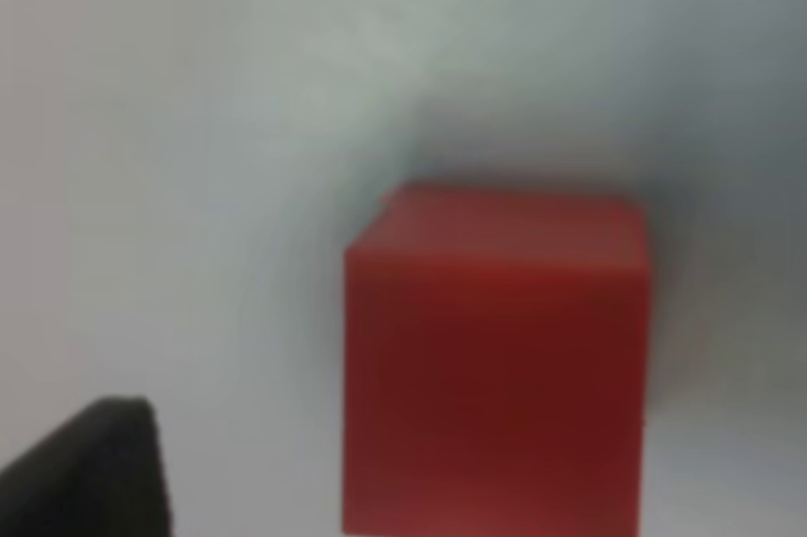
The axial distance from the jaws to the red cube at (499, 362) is 15 millimetres.
